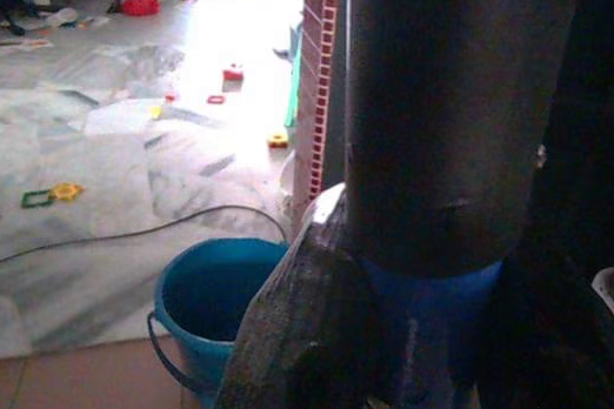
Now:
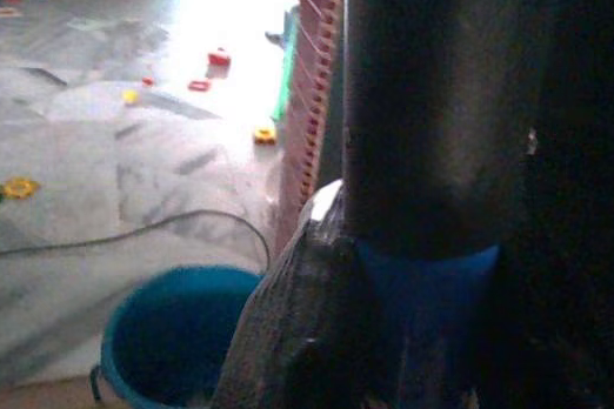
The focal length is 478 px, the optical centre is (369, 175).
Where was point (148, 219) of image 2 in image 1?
[179, 214]
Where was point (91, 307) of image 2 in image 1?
[135, 286]
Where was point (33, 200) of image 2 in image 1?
[78, 201]
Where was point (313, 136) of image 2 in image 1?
[319, 125]
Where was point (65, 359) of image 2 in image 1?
[118, 326]
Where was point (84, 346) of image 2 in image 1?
[133, 315]
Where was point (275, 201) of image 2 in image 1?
[290, 194]
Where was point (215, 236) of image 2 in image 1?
[238, 226]
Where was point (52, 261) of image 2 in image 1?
[99, 250]
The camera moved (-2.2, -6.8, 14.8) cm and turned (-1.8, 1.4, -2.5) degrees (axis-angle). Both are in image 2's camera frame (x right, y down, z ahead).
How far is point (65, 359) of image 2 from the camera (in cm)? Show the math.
In image 1: (118, 326)
Lens distortion: small
Corrected for the turn = (118, 326) rotated by (1.8, -1.4, 2.5) degrees = (99, 300)
Parallax in y = 300 - 359 = -59 px
Pixels from centre = 300 - 175 = 125 px
Depth = (focal length * move down - pixels from centre * move ahead) / parallax = (478 * (-6.8) - 125 * 14.8) / (-59) = (-3250.4 - 1850) / (-59) = -5100.4 / (-59) = 86.4 cm
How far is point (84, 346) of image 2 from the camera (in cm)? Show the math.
In image 1: (133, 315)
Lens distortion: small
Corrected for the turn = (133, 315) rotated by (1.8, -1.4, 2.5) degrees = (115, 290)
Parallax in y = 290 - 346 = -56 px
Pixels from centre = 290 - 175 = 115 px
Depth = (focal length * move down - pixels from centre * move ahead) / parallax = (478 * (-6.8) - 115 * 14.8) / (-56) = (-3250.4 - 1702) / (-56) = -4952.4 / (-56) = 88.4 cm
